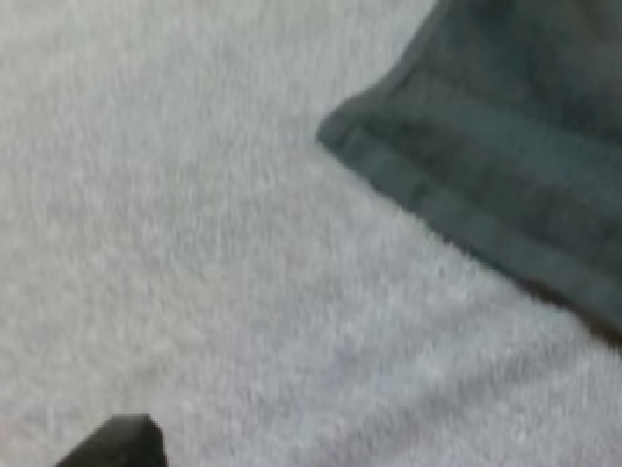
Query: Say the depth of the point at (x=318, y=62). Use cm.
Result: roughly 46.7 cm
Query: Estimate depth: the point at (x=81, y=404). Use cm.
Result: roughly 36.7 cm
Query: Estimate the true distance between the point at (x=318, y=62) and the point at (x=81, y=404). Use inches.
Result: roughly 7.2 in
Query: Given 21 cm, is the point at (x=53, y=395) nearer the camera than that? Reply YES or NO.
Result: NO
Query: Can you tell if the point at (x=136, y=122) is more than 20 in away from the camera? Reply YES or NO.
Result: NO
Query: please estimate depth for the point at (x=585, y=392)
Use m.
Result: roughly 0.376 m
